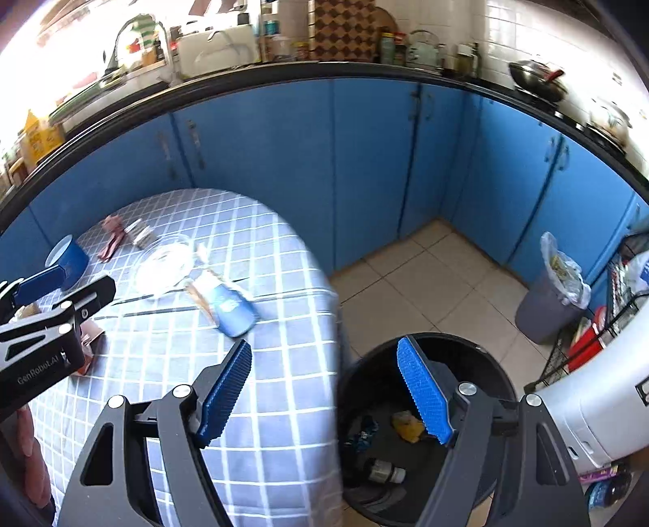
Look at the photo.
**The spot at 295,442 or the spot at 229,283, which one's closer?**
Closer: the spot at 295,442

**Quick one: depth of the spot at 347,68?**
It's 46.8 centimetres away.

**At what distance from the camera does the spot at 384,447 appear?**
Approximately 36.9 centimetres.

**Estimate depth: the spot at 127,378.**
Roughly 16.3 centimetres.

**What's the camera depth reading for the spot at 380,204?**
About 89.7 centimetres.

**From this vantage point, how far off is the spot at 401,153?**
About 77.7 centimetres.

